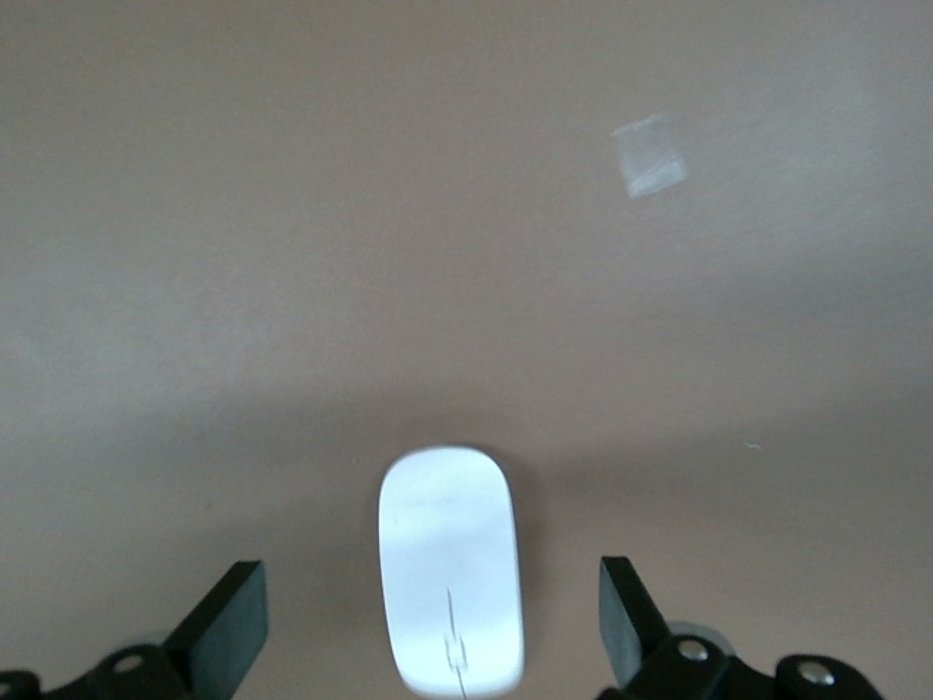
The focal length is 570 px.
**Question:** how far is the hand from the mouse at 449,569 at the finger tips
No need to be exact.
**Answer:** 95 millimetres

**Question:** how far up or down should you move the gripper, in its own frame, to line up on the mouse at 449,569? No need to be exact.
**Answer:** 41 millimetres down

